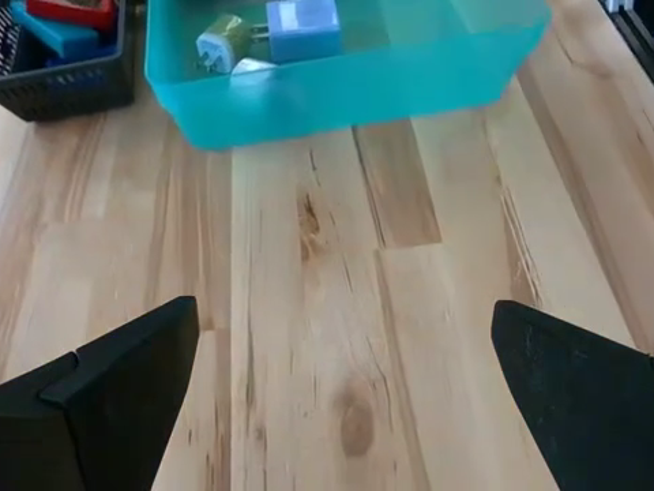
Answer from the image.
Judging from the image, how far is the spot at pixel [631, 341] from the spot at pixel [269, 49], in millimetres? 318 mm
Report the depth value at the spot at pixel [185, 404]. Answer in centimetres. 23.3 cm
